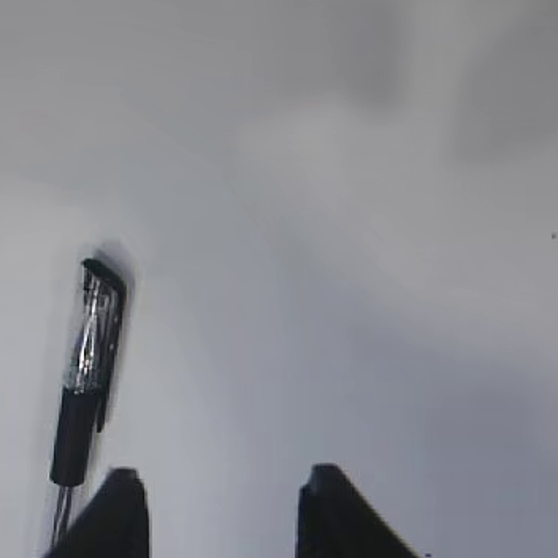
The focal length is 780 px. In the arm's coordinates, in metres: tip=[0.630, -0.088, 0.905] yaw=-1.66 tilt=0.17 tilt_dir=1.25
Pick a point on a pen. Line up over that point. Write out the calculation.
Pen: pixel (83, 392)
Going straight down, the gripper lands at: (271, 282)
Gap right in the picture ≈ -0.050 m
Gap up in the picture ≈ -0.032 m
Picture right, in the arm's axes = (cos(yaw), sin(yaw)) = (cos(-1.66), sin(-1.66)) = (-0.089, -0.996)
Picture up, in the arm's axes = (-sin(yaw), cos(yaw)) = (0.996, -0.089)
Move = gap right × picture right + gap up × picture up = -0.050 × (-0.089, -0.996) + (-0.032) × (0.996, -0.089) = (-0.027, 0.053) m
Target = tip + move = (0.630, -0.088) + (-0.027, 0.053) = (0.603, -0.035) m
Length of the move = √((-0.027)² + 0.053²) = 0.059 m
Lined up before the move (within 0.02 m)? 0.059 ≥ 0.02, so no
